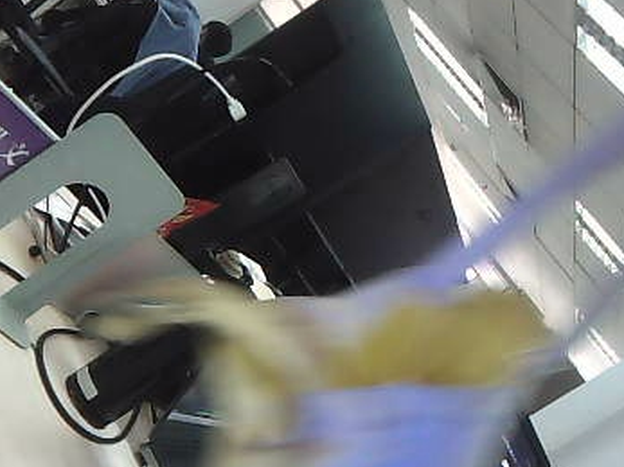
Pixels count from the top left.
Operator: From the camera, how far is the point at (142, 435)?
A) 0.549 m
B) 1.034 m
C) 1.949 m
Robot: B
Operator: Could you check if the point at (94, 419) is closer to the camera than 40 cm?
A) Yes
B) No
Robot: B
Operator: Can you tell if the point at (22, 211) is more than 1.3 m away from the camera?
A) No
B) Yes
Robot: A
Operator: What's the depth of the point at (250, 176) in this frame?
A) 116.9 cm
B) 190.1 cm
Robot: A
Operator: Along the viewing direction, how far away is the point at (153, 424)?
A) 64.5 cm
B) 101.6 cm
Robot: B
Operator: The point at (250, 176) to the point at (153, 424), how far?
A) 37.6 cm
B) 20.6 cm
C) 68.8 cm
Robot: A
